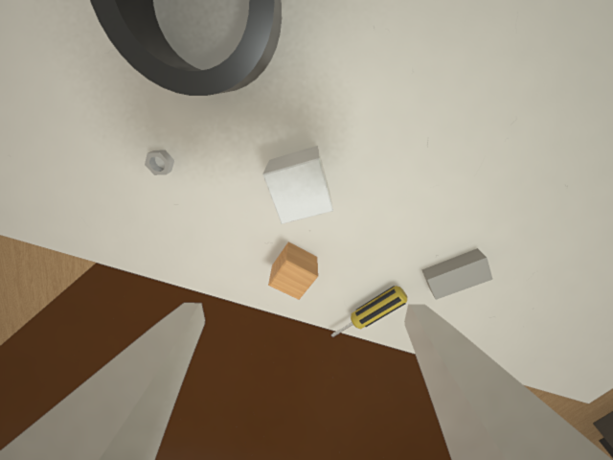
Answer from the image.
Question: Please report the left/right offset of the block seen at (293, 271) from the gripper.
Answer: left: 0.5 inches

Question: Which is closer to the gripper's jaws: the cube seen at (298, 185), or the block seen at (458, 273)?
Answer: the cube

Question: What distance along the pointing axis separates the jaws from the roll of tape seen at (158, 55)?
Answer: approximately 4.5 inches

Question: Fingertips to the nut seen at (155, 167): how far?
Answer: approximately 8.0 inches

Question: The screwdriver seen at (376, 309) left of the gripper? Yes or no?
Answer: no

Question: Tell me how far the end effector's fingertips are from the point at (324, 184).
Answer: approximately 4.6 inches

